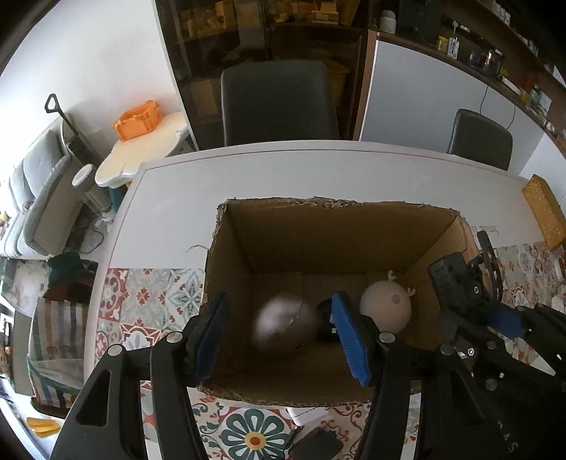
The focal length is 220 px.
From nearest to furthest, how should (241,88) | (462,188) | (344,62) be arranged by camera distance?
(462,188) → (241,88) → (344,62)

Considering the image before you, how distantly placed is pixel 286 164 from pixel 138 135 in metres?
1.187

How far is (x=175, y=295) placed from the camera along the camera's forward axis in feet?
0.951

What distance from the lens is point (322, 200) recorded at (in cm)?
17.0

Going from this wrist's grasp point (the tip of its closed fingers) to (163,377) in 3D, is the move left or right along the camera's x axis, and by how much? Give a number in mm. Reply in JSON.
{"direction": "left", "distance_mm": 37}

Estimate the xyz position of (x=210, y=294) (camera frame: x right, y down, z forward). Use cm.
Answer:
(-4.8, 3.7, 14.0)

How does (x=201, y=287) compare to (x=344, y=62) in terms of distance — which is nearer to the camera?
(x=201, y=287)

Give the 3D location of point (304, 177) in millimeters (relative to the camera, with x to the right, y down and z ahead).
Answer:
(44, -117, 394)

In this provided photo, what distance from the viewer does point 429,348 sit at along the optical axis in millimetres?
196

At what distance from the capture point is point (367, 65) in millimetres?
617

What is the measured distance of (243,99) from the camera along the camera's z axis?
1.978 ft

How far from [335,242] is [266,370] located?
0.563 ft

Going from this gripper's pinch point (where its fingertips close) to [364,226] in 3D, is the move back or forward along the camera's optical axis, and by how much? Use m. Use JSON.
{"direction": "forward", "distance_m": 0.058}

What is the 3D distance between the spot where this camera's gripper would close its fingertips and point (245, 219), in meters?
0.084

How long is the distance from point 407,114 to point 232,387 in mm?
1098

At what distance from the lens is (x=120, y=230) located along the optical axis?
0.358 metres

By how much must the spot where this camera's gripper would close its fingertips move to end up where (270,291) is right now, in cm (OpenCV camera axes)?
(-1.3, 3.2, 14.6)

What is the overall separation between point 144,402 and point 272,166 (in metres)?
0.475

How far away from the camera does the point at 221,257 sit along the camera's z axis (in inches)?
6.51

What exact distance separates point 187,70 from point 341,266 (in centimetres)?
105.3

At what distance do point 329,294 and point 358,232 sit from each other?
0.357 feet

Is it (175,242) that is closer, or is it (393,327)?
(393,327)

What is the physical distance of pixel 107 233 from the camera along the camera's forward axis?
4.185ft

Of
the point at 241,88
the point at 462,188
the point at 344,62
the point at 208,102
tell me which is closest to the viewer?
the point at 462,188

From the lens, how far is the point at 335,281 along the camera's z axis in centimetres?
27.9

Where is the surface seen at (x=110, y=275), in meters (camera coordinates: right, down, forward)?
(-0.315, 0.066, 0.309)

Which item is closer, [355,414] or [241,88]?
[355,414]
